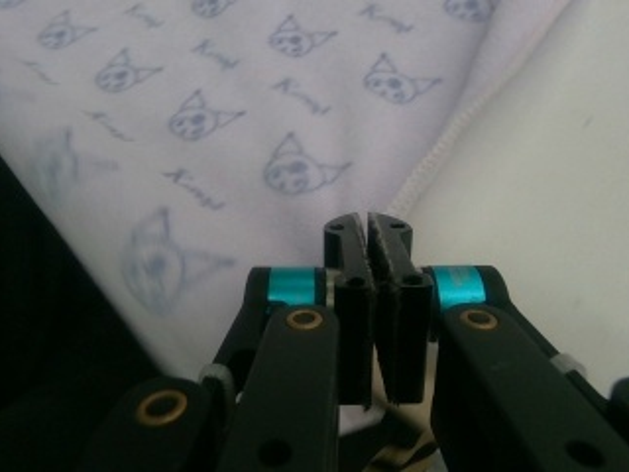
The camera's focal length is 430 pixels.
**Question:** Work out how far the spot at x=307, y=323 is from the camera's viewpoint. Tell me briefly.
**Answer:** 73 mm or so.

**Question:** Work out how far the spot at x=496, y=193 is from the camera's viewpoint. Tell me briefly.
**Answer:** 143 mm or so.

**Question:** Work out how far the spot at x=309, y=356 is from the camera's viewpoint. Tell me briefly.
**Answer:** 62 mm or so.

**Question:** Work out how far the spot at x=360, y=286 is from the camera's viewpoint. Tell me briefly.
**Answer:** 80 mm or so.

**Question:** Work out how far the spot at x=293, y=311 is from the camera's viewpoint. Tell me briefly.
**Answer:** 73 mm or so.

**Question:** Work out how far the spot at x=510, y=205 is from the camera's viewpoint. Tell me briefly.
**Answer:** 140 mm or so.

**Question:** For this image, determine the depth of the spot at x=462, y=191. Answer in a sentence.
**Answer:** It's about 137 mm away.

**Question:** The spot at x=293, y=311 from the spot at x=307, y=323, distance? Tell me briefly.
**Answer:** Roughly 3 mm.

